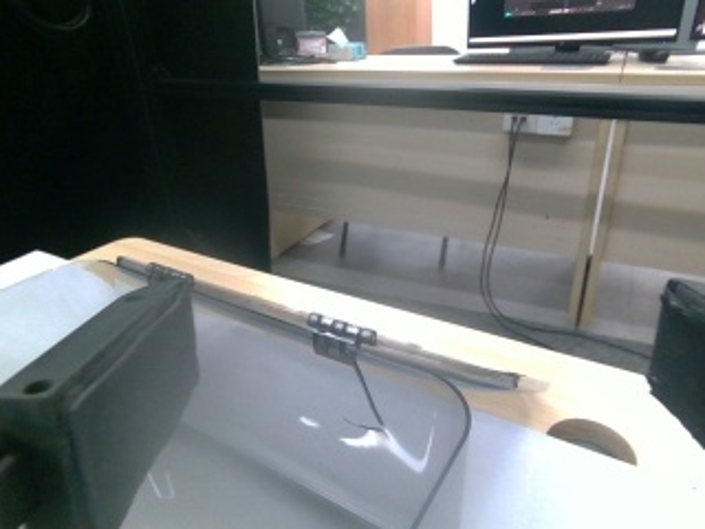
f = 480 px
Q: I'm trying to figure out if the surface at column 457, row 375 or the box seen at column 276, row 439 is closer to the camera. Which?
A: surface at column 457, row 375
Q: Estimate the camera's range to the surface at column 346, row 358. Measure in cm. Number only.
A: 19
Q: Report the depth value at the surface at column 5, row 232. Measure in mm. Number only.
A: 1316
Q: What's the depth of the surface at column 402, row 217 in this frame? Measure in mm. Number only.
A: 1530
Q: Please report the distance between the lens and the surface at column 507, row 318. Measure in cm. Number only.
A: 150
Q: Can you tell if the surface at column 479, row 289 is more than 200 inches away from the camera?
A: no
